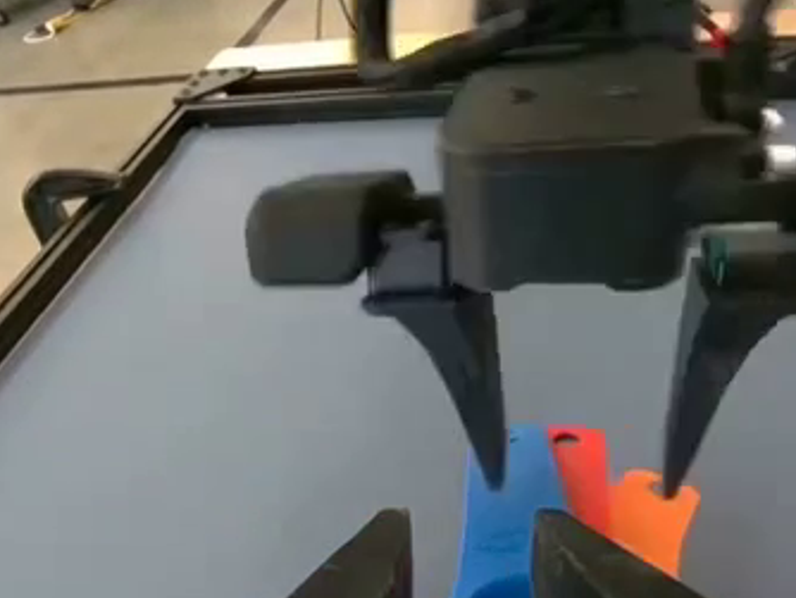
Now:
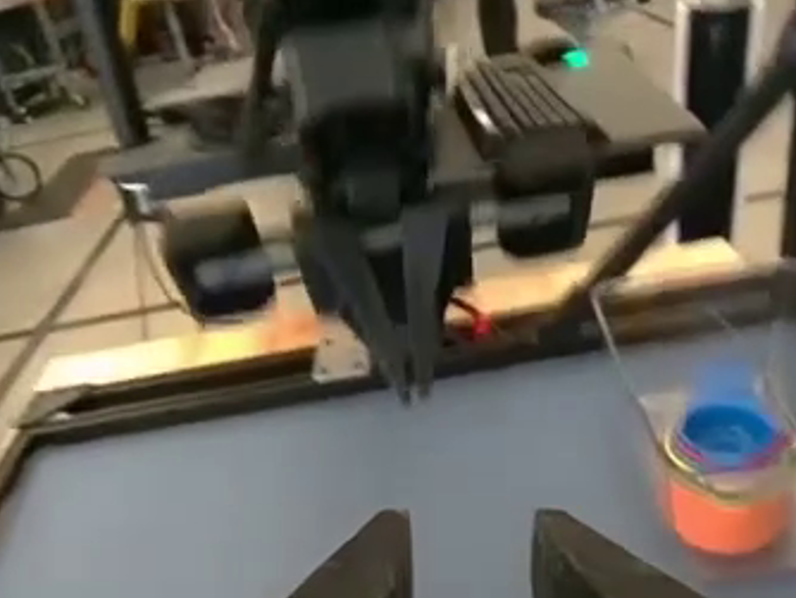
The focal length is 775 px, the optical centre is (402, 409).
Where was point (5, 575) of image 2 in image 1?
[146, 238]
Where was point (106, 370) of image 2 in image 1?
[271, 60]
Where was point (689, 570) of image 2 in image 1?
out of view
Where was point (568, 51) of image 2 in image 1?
out of view
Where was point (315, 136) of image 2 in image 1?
out of view
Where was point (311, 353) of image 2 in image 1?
hidden
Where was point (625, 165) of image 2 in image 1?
out of view
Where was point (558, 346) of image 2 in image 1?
out of view
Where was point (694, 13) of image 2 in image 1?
out of view
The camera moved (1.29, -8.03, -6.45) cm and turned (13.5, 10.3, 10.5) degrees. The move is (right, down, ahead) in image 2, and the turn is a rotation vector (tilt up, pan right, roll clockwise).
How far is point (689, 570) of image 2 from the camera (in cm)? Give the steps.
In image 1: out of view, so can't triangulate
Depth by eye ≈ 48.2 cm
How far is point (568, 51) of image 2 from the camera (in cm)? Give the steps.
In image 1: out of view, so can't triangulate
Depth by eye ≈ 141.5 cm
